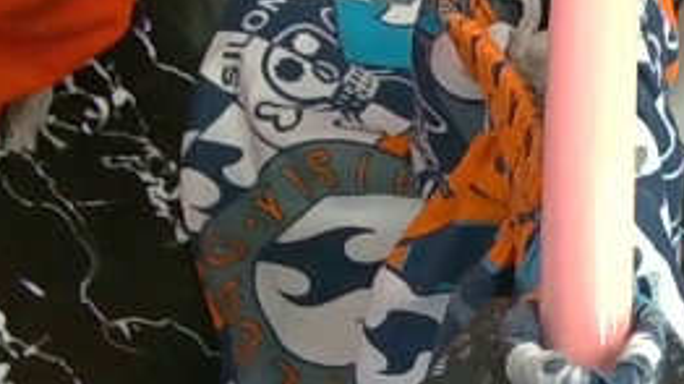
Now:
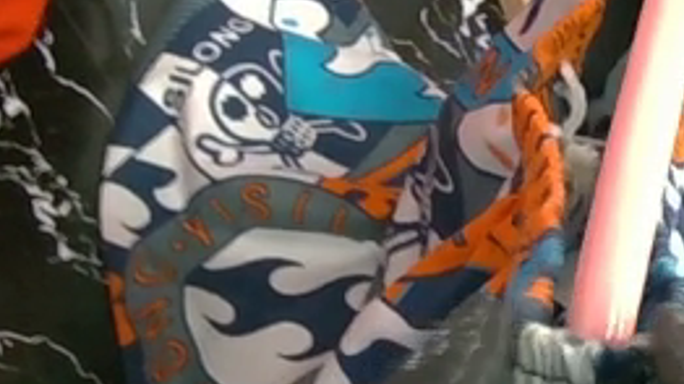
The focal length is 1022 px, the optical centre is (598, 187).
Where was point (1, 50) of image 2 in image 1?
[100, 42]
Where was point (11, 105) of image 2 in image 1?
[118, 95]
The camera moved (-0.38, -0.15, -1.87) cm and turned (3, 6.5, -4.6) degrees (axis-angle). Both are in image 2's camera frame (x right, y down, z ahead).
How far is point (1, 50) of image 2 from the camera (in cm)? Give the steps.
Match in image 1: (100, 42)
Lens distortion: too large to triangulate
Estimated depth ≈ 43.6 cm
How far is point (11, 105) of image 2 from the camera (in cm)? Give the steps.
Match in image 1: (118, 95)
Lens distortion: too large to triangulate
Estimated depth ≈ 49.8 cm
